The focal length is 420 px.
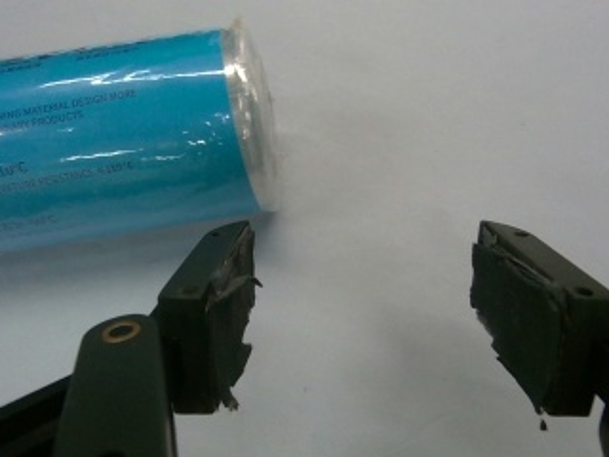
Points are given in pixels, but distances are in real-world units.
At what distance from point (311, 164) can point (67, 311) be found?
10.2cm

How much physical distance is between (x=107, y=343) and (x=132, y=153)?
62mm

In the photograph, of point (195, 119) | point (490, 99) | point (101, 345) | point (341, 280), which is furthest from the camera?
point (490, 99)

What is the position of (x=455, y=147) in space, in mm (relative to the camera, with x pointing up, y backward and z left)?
(32, -161, -60)

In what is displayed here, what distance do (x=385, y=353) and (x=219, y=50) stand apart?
0.333ft

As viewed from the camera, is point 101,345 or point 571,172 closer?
point 101,345

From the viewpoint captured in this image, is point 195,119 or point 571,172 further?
point 571,172

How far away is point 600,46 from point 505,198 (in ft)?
0.316

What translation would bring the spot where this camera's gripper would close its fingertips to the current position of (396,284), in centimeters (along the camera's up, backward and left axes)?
(-1.3, -2.8, -1.6)

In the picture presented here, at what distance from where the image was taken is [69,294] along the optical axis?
0.151 meters

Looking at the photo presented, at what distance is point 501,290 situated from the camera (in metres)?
0.085

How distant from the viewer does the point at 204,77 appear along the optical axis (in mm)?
110

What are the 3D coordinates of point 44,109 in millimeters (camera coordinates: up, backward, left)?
(31, -110, 66)

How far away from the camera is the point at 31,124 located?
0.359ft

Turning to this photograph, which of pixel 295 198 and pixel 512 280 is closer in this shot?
pixel 512 280

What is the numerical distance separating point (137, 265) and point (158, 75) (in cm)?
7.2

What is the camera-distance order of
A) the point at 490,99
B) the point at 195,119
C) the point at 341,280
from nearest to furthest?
the point at 195,119 < the point at 341,280 < the point at 490,99

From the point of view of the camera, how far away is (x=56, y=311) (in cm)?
14.9

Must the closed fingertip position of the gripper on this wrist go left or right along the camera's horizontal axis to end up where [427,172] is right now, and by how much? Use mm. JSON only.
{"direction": "right", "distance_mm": 32}

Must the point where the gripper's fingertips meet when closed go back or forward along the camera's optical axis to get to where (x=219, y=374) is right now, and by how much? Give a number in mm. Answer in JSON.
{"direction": "back", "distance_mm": 38}

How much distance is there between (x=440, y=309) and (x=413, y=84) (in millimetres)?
99

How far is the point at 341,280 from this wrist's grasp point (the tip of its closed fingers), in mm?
33

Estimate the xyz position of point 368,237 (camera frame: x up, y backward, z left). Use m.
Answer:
(-0.003, -0.148, -0.023)

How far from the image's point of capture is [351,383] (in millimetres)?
128

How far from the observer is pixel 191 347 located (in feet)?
0.233

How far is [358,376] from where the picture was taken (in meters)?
0.128

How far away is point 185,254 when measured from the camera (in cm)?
15.3
